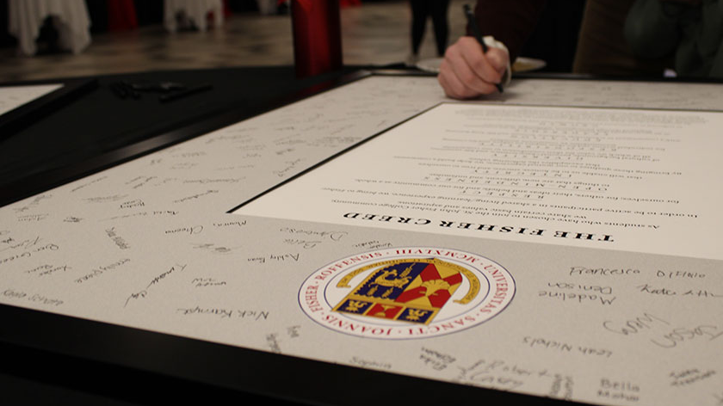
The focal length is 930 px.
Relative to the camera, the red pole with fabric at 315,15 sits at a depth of 1.4 metres.
